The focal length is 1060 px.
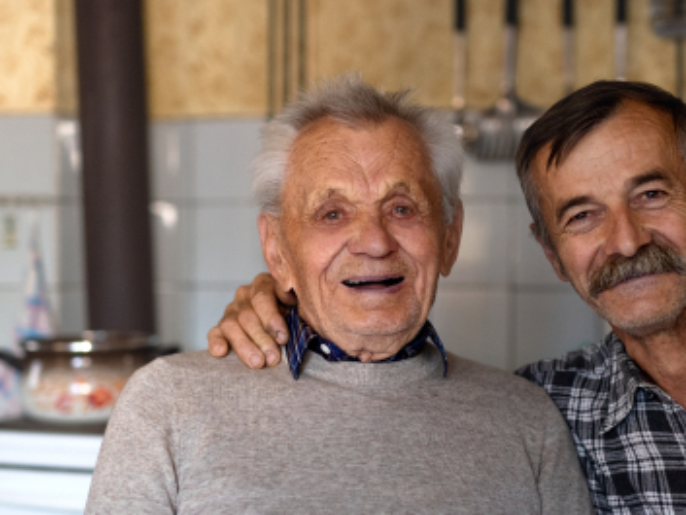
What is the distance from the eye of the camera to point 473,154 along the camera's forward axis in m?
2.59

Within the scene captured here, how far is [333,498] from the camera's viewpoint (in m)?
1.25

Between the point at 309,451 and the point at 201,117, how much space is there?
5.53ft

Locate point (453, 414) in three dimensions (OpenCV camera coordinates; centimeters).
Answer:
(14, 20, 136)

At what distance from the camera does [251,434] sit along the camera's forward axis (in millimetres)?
1291

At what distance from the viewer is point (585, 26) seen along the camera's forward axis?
2.58m

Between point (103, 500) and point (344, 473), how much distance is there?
0.28 m

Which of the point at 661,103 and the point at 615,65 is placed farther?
the point at 615,65

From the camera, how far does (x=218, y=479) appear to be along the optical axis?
1.26 metres

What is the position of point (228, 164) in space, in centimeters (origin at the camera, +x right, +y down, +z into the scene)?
(-30, -24, 280)

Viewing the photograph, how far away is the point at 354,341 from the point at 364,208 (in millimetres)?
168

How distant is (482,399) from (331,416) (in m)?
0.21

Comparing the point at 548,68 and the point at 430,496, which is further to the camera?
the point at 548,68

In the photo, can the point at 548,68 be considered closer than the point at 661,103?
No

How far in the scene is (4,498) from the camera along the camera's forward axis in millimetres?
1786

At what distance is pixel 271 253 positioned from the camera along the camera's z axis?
1.46m

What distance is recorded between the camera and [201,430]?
4.22ft

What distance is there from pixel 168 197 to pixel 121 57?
41 centimetres

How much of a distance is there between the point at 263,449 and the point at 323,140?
0.40 meters

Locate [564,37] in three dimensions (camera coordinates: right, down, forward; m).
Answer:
(0.53, -0.53, 2.54)

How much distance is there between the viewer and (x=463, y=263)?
2.62 metres
